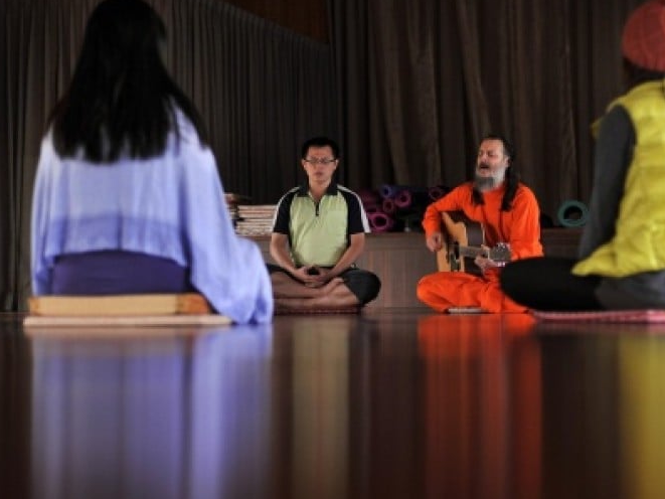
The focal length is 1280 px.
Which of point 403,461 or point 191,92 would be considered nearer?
point 403,461

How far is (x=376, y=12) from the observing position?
835 cm

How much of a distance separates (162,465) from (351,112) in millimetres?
8056

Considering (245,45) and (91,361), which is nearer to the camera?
(91,361)

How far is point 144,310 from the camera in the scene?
3138mm

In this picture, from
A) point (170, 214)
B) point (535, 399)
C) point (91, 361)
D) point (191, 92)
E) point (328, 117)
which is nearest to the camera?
point (535, 399)

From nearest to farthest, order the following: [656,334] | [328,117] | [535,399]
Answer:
[535,399] < [656,334] < [328,117]

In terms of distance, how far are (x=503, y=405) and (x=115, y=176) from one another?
236cm

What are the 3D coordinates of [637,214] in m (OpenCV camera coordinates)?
(0.74, -0.08, 3.08)

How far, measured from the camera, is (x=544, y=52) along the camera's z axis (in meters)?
8.02

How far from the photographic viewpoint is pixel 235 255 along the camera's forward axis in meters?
3.23

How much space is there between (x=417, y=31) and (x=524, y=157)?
1.09m

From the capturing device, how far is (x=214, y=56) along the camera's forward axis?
7.72m

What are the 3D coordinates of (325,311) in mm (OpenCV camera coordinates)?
(-26, 230, 4753)

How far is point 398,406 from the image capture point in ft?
2.56

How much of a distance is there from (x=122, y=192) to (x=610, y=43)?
5.52 metres

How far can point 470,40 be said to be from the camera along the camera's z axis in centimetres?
809

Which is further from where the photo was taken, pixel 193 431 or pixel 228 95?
pixel 228 95

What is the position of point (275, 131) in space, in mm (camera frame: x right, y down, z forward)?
(-374, -772, 8358)

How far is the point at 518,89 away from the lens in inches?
315

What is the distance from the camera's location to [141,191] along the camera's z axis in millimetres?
3020

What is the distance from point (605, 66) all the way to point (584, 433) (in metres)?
7.57

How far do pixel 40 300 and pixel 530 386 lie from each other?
2.36m
